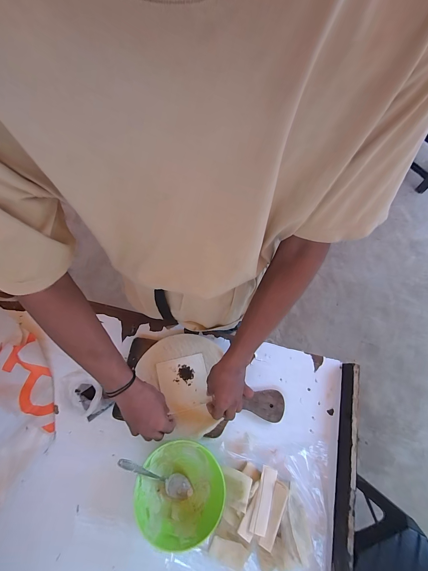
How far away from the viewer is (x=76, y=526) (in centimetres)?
45.5

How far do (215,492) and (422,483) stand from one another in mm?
1291

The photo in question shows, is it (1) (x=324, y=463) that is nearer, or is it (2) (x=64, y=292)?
(2) (x=64, y=292)

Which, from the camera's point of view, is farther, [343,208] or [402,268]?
[402,268]

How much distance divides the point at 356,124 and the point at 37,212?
0.989 ft

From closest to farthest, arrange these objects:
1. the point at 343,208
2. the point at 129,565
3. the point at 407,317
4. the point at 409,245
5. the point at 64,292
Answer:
the point at 343,208 → the point at 64,292 → the point at 129,565 → the point at 407,317 → the point at 409,245

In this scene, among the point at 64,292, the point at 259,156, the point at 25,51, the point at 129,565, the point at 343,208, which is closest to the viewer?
the point at 25,51

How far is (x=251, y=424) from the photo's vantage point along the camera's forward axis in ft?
1.768

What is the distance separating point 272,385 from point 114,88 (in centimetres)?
57.1

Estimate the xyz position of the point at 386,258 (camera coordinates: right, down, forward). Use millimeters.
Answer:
(1138, -177, 1665)

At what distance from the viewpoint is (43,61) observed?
14.9 cm

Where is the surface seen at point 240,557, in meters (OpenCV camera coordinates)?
(0.046, 0.482, 0.448)

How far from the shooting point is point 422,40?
6.75 inches

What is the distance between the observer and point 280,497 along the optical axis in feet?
1.539

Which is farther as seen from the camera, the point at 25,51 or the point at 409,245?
the point at 409,245

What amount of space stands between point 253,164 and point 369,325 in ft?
5.052

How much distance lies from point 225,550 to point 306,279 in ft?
1.618

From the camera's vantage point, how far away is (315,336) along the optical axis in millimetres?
1367

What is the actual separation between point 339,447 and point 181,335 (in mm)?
412

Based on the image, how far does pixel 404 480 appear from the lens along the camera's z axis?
1.123 metres

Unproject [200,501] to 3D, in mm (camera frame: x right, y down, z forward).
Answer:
(-25, 394, 462)

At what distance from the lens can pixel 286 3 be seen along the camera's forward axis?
0.146 metres

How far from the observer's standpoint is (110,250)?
0.321m
